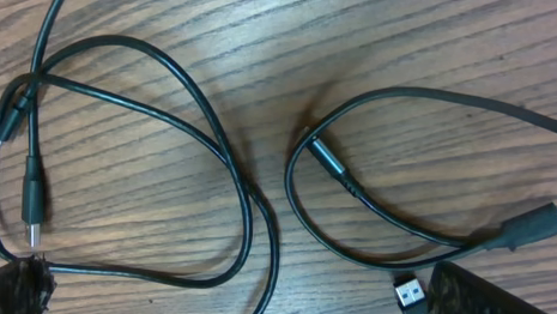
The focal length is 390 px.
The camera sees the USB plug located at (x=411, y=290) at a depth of 20.8 centimetres.
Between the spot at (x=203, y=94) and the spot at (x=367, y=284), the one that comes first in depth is the spot at (x=203, y=94).
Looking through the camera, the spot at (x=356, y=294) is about 21.9 centimetres away.
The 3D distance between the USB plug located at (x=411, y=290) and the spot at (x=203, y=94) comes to 14.5 centimetres.
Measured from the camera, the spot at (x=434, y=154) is 19.6 centimetres away.
